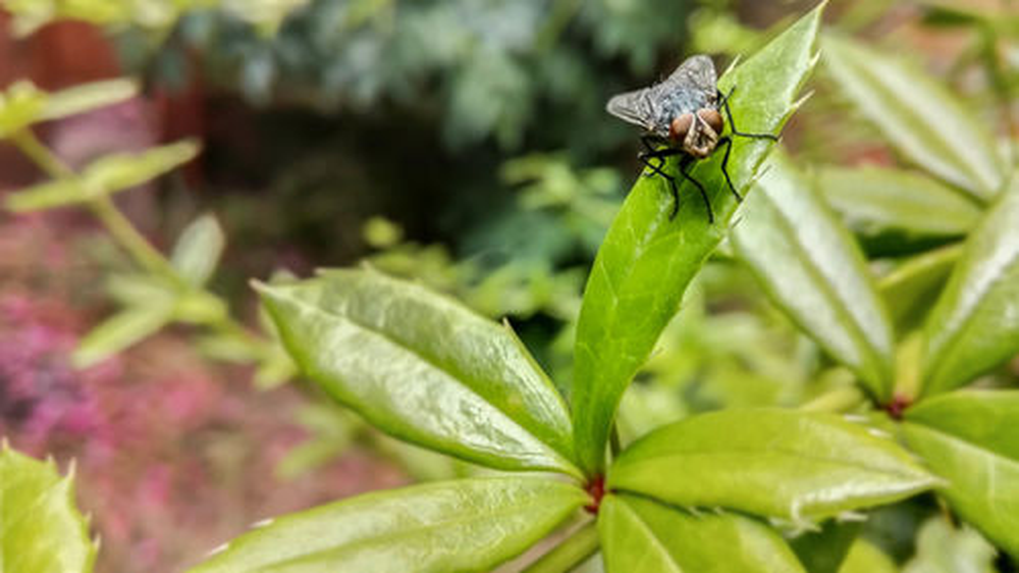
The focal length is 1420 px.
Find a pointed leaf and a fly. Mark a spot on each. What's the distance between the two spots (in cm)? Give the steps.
Pointed leaf: pixel (422, 368), depth ≈ 9.5 cm
Fly: pixel (683, 123), depth ≈ 9.8 cm
Difference across the image ≈ 2.4 cm
Depth difference = 9.8 − 9.5 = 0.3 cm
Straight-line distance = √(difference across the image² + depth difference²) = √(2.4² + 0.3²) = 2.4 cm
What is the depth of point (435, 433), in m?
0.091
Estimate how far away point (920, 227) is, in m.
0.122
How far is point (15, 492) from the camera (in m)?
0.091
